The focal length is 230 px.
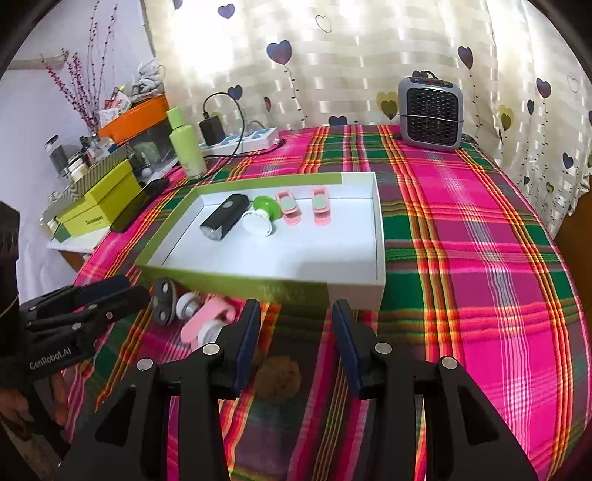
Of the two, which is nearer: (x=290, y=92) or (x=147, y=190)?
(x=147, y=190)

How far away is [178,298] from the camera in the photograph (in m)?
0.182

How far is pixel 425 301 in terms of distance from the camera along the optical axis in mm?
151

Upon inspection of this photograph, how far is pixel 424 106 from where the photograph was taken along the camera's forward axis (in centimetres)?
27.2

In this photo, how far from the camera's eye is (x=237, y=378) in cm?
6.5

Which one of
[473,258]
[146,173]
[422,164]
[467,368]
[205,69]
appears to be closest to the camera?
[467,368]

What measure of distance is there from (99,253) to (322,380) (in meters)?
0.436

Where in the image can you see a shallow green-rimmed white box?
(377, 229)

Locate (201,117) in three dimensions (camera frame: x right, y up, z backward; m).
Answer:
(-0.274, 0.387, -0.555)

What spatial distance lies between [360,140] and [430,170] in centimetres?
16.1

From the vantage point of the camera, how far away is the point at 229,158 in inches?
16.44

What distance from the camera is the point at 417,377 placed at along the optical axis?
6.3 centimetres

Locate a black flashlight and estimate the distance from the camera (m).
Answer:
(220, 217), 0.246 m

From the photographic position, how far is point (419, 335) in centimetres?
13.5

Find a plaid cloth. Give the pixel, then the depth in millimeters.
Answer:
(462, 259), 166 millimeters

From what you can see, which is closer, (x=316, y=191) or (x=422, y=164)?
(x=316, y=191)

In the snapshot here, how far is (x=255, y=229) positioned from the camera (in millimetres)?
234

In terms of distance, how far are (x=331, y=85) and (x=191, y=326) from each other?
547 mm

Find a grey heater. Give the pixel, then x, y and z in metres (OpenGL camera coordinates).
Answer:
(430, 112), at (0.224, 0.223, -0.275)

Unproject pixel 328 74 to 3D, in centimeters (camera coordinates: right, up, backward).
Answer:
(7.8, 40.2, -41.1)

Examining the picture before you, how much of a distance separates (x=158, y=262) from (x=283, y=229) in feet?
0.501
